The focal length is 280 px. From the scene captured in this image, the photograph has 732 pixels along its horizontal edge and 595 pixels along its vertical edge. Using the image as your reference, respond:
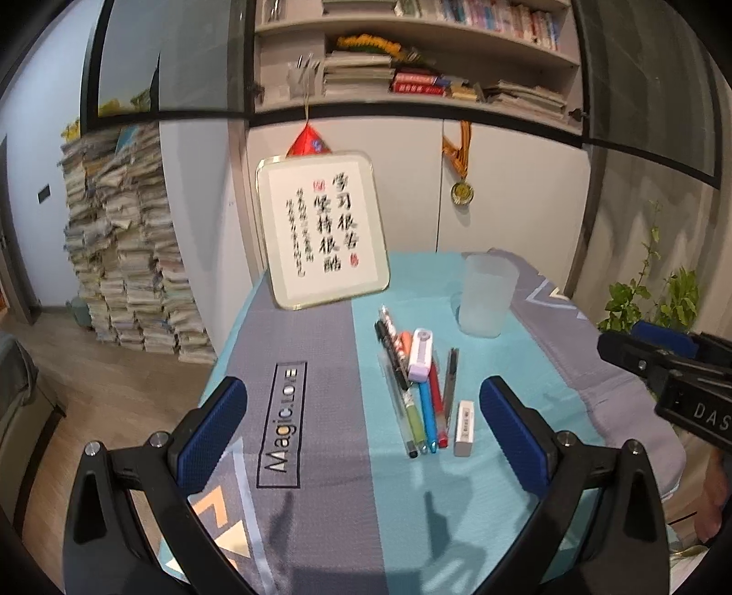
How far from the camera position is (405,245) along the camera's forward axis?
790 millimetres

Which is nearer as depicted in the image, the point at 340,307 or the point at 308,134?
the point at 340,307

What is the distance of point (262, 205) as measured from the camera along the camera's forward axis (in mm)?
395

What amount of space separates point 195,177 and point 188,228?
0.153 metres

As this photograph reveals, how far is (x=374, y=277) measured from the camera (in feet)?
1.509

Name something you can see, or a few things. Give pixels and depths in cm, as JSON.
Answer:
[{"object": "black pen", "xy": [451, 373], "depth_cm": 30.4}, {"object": "cloth", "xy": [320, 526], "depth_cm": 16.3}]

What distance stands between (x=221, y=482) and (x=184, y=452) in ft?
0.628

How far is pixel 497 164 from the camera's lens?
0.658 m

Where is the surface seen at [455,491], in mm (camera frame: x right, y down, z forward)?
(75, 162, 186)

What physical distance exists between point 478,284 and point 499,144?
21.70 inches

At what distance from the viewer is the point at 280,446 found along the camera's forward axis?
227 millimetres

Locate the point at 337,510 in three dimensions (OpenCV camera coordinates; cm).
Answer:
(-2.4, 16.9, 17.6)

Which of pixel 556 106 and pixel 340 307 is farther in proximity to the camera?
pixel 556 106

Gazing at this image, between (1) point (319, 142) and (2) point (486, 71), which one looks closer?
(1) point (319, 142)

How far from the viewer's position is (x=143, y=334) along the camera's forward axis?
981 mm

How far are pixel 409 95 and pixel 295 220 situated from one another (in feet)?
1.603

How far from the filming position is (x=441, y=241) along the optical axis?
30.87 inches

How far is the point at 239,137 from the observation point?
1.929 feet
